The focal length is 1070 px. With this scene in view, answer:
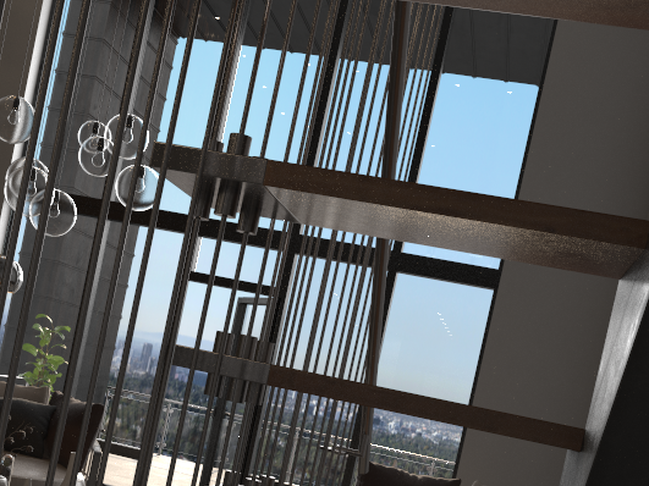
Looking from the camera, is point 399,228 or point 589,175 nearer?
point 399,228

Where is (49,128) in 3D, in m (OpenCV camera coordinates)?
(-2.45, -1.01, 9.66)

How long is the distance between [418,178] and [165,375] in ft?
25.6

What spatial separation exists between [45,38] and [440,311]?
4.22m

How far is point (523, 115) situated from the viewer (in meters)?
9.00

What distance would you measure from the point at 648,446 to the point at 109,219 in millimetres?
8517

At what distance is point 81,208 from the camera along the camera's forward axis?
938 centimetres

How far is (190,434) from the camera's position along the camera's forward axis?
13.7 metres

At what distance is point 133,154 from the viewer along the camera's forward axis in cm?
538

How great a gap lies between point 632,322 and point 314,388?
1.54 feet

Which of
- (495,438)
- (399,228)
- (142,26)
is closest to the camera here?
(142,26)

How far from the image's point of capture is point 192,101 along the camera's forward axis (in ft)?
31.1

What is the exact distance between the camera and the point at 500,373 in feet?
27.6

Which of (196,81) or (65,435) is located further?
(196,81)

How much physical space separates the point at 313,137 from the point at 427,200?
7.99 m

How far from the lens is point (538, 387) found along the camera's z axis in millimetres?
8359

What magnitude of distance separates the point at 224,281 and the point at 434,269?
1.75 metres

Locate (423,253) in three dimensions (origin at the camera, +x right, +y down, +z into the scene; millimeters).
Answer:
(802, 99, 8941)

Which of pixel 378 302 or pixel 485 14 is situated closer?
pixel 378 302

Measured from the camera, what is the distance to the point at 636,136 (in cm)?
857

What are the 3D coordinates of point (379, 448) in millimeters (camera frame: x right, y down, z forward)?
(461, 1686, 8733)

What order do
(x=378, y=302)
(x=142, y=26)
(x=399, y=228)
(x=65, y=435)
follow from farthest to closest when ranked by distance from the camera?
(x=65, y=435) > (x=378, y=302) > (x=399, y=228) > (x=142, y=26)

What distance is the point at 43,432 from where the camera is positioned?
733 cm
